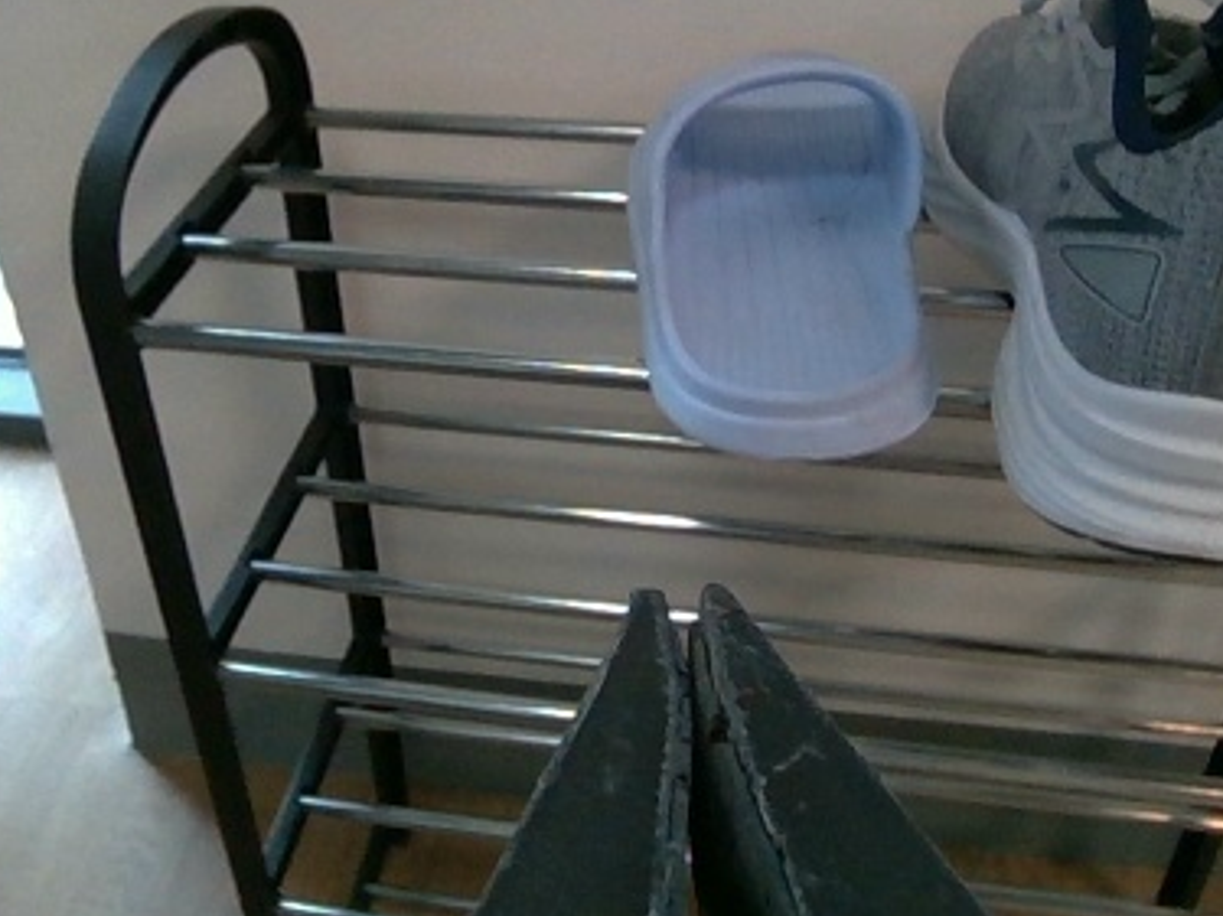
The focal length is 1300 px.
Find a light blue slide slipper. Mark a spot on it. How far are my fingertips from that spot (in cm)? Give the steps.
Where the fingertips would meet: at (680, 626), depth ≈ 10.0 cm
Light blue slide slipper: at (777, 187), depth ≈ 47.0 cm
Ahead = object depth - fingertip depth = 47.0 - 10.0 = 37.0 cm
Right of the fingertips ≈ 6.4 cm
Down from the fingertips ≈ -7.6 cm
Straight-line distance = √(ahead² + right² + down²) = √(37.0² + 6.4² + (-7.6)²) = 38.3 cm
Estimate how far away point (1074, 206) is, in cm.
33.4
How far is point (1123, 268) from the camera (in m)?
0.308
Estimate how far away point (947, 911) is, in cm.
6.7
